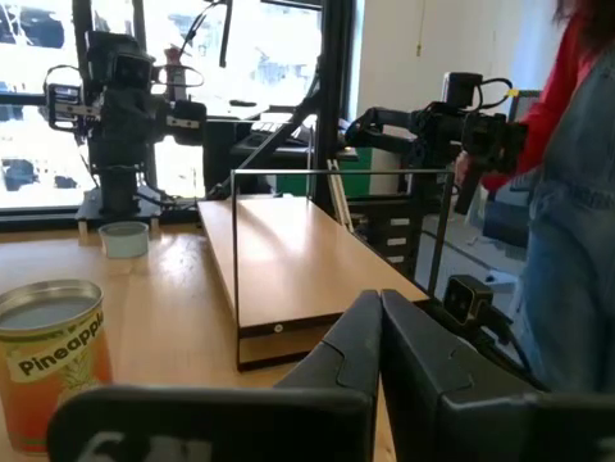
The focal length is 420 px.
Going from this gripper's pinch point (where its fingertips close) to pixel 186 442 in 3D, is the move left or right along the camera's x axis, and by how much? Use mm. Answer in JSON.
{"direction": "left", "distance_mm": 29}

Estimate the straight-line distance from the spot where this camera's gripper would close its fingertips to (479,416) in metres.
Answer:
0.063

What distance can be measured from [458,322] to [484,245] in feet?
7.666

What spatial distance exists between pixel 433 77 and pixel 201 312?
3.035 metres

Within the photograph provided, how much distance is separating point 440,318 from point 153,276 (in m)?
0.358

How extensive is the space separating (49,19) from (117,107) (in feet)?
6.795

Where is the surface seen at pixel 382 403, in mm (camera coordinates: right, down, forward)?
(61, 140, 331)

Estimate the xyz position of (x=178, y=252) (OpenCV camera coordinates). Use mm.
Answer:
(-187, 31, 620)

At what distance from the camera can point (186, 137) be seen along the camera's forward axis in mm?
597

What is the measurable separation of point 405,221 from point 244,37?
7.492 ft

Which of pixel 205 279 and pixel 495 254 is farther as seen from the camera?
pixel 495 254

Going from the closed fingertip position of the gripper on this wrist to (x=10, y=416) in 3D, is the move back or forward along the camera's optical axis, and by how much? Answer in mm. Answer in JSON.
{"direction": "forward", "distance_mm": 173}

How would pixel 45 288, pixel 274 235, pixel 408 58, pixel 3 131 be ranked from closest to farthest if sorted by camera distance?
pixel 45 288, pixel 274 235, pixel 3 131, pixel 408 58

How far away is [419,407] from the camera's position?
67 millimetres

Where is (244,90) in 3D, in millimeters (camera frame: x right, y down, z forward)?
(-419, -936, 2811)

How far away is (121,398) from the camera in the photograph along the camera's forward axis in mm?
36

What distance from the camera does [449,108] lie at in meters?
0.876

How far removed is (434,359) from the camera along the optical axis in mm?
66

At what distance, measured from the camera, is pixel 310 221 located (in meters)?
0.646

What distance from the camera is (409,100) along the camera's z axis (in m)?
3.039

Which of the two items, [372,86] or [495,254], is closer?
[495,254]

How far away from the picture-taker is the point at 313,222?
0.639 m

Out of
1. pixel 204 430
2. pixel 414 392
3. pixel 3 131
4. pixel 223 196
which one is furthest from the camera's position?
pixel 3 131

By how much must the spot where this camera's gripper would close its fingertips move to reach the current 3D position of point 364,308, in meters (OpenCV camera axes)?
(-0.006, -0.003, -0.018)

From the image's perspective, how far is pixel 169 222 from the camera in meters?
0.739

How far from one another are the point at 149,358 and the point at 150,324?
0.201 feet

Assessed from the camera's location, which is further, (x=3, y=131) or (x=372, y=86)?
(x=372, y=86)
